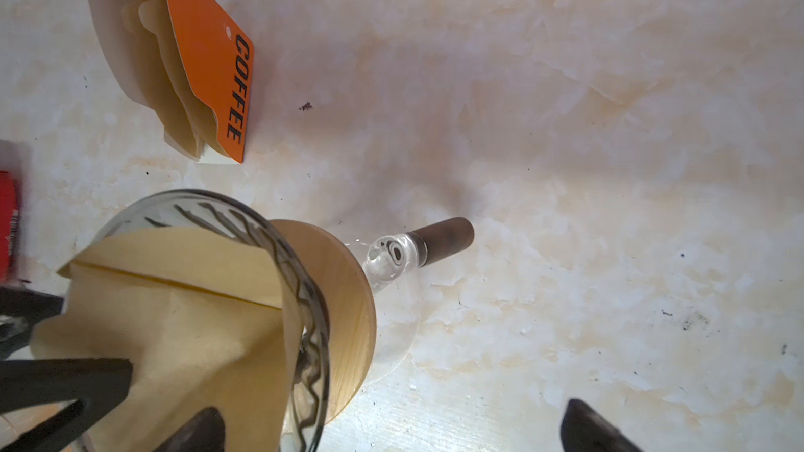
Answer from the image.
Going by the photo, to move the orange filter box at (212,56) to where the wooden collar at (344,306) is, would you go right or left?
Right.
Relative to where the wooden collar at (344,306) is, is the orange filter box at (212,56) closer to the lens or farther from it?
Farther.
Starting at the orange filter box at (212,56) in the picture, would you move down or up to reach the wooden collar at (344,306)?
Down.
